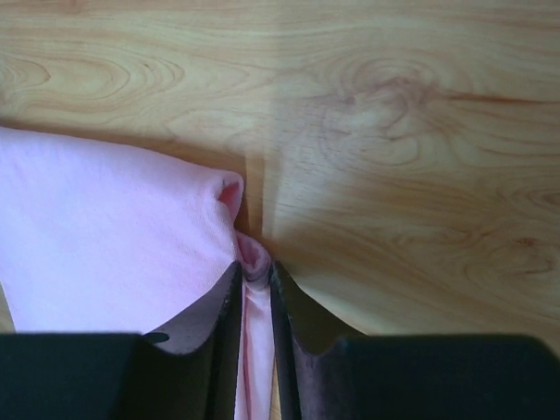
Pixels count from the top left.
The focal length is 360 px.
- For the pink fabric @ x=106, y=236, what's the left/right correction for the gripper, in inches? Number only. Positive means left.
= 3.0
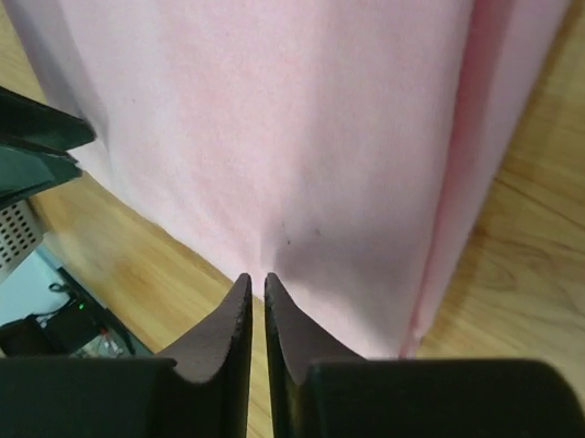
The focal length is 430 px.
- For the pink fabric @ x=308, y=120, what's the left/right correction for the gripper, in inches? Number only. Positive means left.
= -0.5
